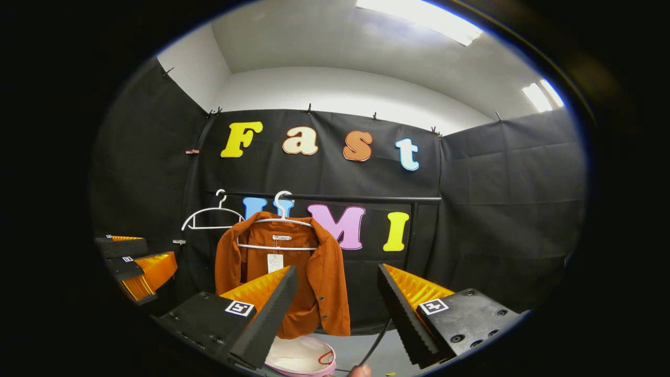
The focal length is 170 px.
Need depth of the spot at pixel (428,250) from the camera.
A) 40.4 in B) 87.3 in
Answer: A) 40.4 in
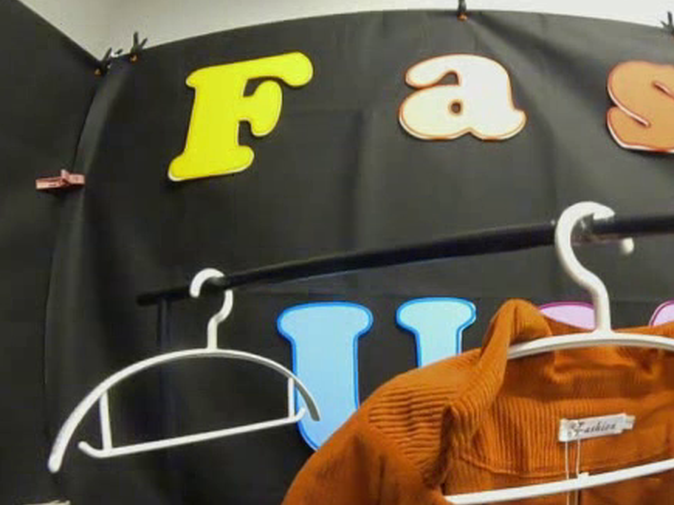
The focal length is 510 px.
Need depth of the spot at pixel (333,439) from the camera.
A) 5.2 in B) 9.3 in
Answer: B) 9.3 in
